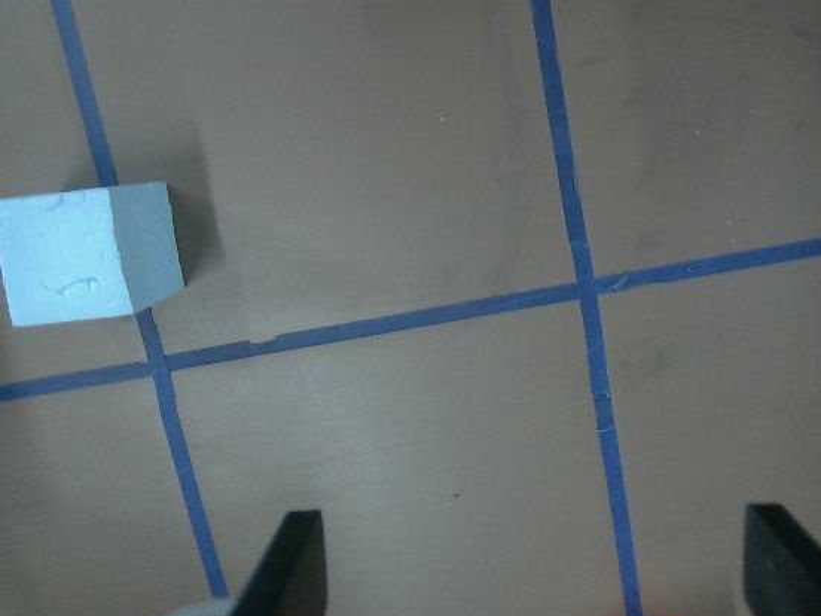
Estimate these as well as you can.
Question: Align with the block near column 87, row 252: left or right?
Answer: Left.

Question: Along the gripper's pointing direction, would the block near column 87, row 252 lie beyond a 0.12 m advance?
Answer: Yes.

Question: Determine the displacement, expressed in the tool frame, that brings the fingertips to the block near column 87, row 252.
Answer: 0.194 m to the left, 0.050 m up, 0.166 m forward.

